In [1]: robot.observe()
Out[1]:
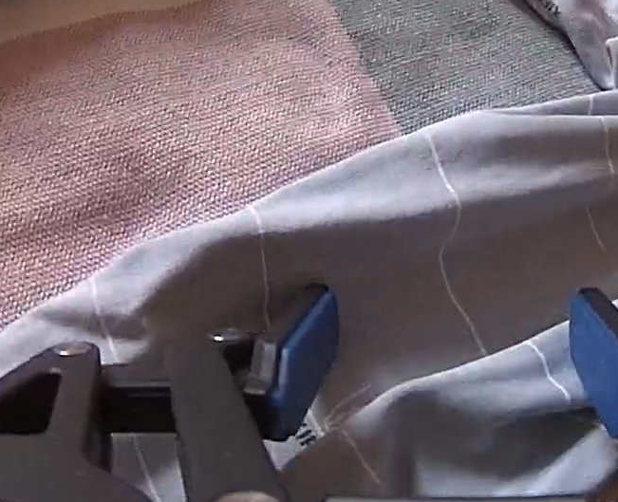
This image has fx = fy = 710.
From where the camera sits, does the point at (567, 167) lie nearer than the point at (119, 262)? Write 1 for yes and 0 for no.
0

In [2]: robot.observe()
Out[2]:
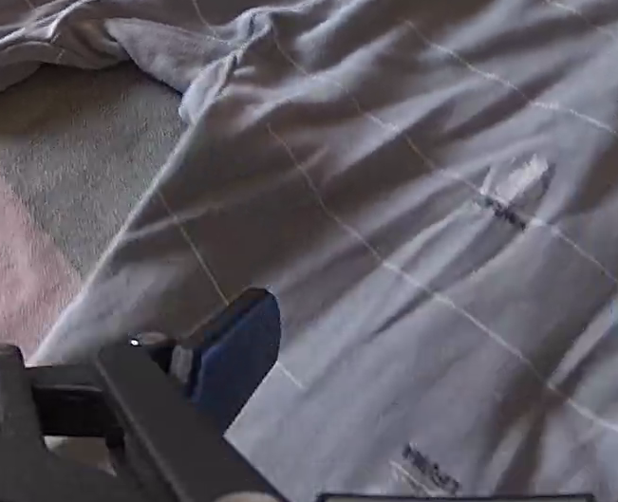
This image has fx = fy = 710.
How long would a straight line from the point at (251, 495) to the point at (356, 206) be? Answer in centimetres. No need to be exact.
16 cm.

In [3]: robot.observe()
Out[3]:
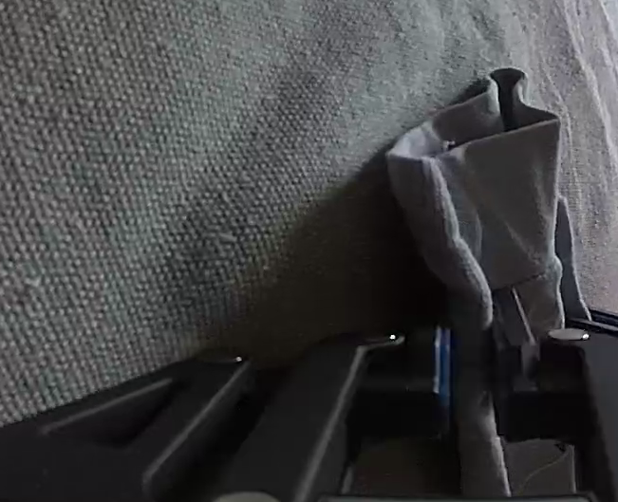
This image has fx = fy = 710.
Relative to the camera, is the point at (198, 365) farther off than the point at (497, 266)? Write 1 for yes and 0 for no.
0

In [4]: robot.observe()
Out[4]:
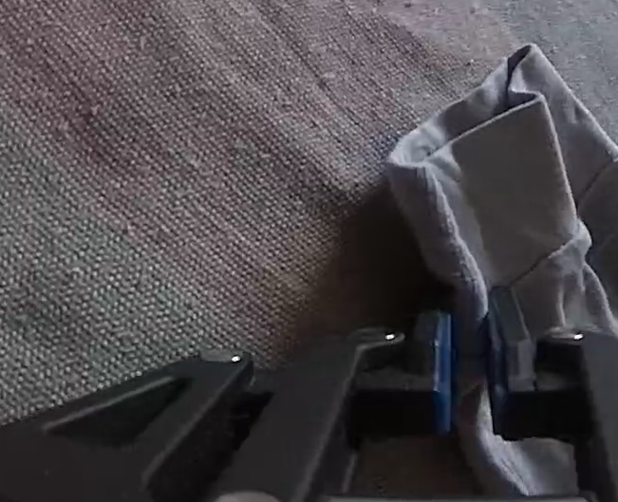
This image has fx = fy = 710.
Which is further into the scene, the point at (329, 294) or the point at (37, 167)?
The point at (329, 294).

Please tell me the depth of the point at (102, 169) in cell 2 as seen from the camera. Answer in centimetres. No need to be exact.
25 cm.

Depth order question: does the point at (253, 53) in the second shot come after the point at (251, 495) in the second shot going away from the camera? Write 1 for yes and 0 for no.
1

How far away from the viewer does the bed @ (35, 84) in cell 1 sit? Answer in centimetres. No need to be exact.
18 cm.

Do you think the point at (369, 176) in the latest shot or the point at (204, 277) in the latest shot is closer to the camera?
The point at (204, 277) in the latest shot.

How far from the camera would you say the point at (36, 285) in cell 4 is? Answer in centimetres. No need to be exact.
12 cm.

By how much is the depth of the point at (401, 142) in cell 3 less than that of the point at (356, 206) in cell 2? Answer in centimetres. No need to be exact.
10 cm.

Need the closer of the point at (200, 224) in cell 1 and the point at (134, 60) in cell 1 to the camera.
The point at (200, 224) in cell 1.

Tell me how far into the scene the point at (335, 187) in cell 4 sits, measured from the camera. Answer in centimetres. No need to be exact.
15 cm.

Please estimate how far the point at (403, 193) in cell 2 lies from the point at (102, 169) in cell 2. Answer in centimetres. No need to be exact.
11 cm.

